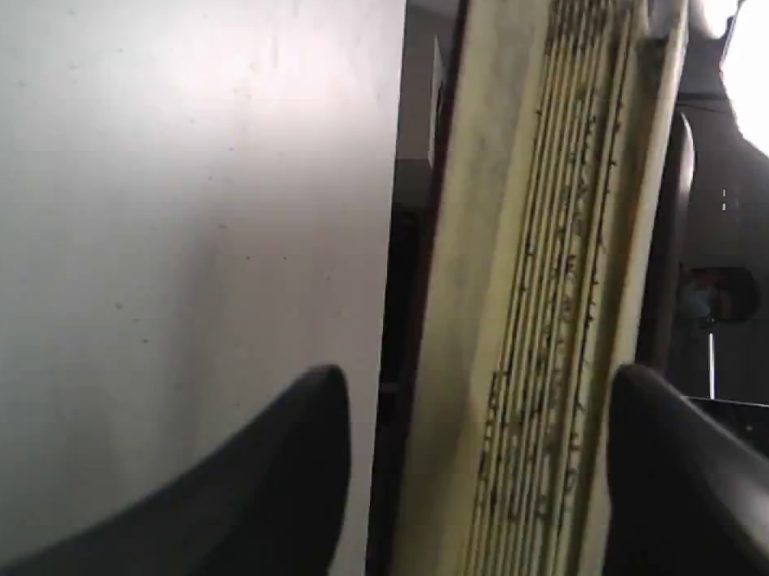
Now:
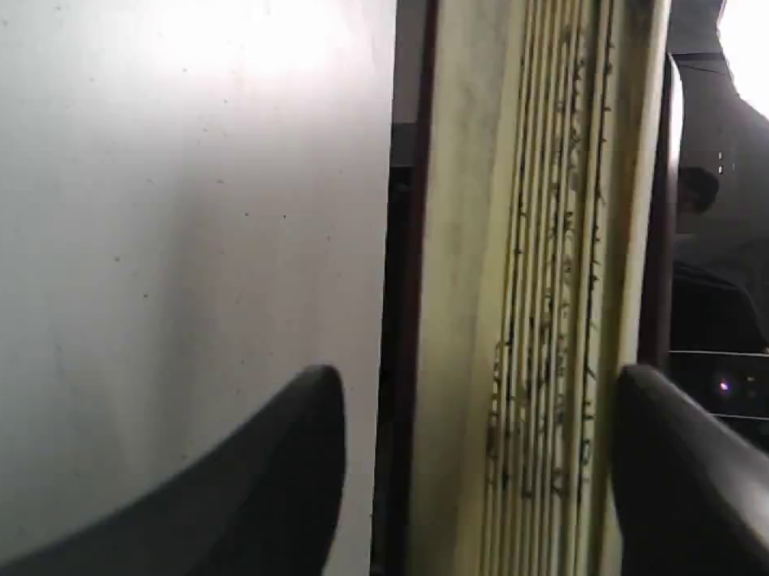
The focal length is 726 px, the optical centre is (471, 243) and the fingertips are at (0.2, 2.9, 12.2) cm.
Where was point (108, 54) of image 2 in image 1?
[119, 108]
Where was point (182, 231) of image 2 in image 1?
[187, 271]
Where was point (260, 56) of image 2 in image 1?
[266, 104]
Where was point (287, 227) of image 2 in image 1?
[290, 264]
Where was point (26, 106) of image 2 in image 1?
[37, 160]
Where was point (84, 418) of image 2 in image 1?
[82, 436]
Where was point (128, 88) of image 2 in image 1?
[137, 139]
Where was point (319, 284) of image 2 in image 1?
[320, 317]
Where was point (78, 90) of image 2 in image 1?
[89, 142]
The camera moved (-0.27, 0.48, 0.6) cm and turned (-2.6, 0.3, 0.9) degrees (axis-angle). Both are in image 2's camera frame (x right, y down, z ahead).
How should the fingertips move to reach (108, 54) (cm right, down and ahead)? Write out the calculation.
In image 1: (119, 108)
Lens distortion: small
With the camera's turn undone = (119, 108) rotated by (2.6, -0.3, -0.9) degrees = (109, 79)
Parallax in y = 79 − 54 = 25 px
Pixels from centre = 79 − 243 = -164 px
Depth = (focal length × move down − pixels from centre × move ahead) / parallax = (726 × 0.48 − (-164) × 0.6) / 25 = (348.48 − (-98.4)) / 25 = 446.88 / 25 = 17.9 cm
Right of the camera = (x − centre x) × depth / focal length = (108 − 471) × 17.9 / 726 = -8.9 cm
Down from the camera = (y − centre y) × depth / focal length = (54 − 243) × 17.9 / 726 = -4.7 cm
Offset = (right, down, depth) − fingertips = (-8.9, -4.7, 17.9) − (0.2, 2.9, 12.2) = (-9.1, -7.6, 5.7) cm
Between the fingers? no
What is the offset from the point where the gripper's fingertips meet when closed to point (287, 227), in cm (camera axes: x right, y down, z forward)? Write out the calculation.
In image 1: (290, 264)
Lens distortion: small, but the parallax is too slight for a reliable depth
Depth by eye ≈ 32.1 cm
Right of the camera = (x − centre x) × depth / focal length = (287 − 471) × 32.1 / 726 = -8.1 cm
Down from the camera = (y − centre y) × depth / focal length = (227 − 243) × 32.1 / 726 = -0.7 cm
Offset = (right, down, depth) − fingertips = (-8.1, -0.7, 32.1) − (0.2, 2.9, 12.2) = (-8.3, -3.6, 19.9) cm
Between the fingers? no
